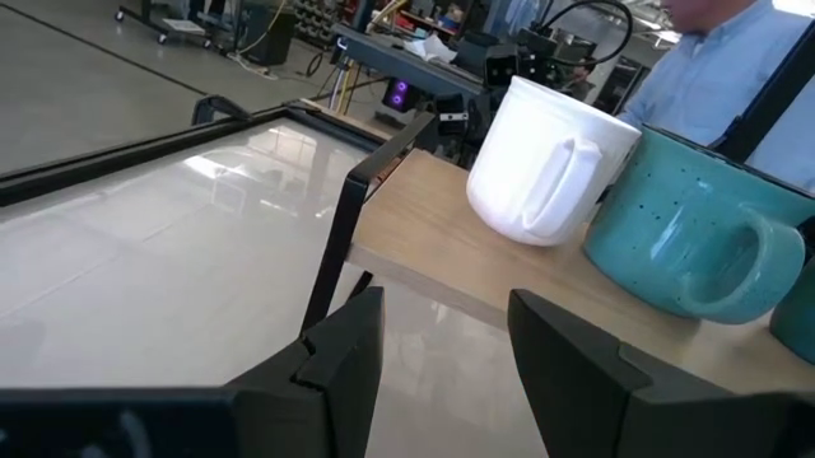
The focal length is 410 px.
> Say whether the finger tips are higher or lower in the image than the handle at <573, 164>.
Lower
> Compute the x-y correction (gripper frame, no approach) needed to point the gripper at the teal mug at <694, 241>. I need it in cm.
Right: 15.5 cm, then down: 3.0 cm
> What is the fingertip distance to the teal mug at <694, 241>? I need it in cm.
Approximately 20.3 cm
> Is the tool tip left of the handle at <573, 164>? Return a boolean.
True
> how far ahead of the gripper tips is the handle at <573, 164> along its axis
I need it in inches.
Approximately 5.0 in
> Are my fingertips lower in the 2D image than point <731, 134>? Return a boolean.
True
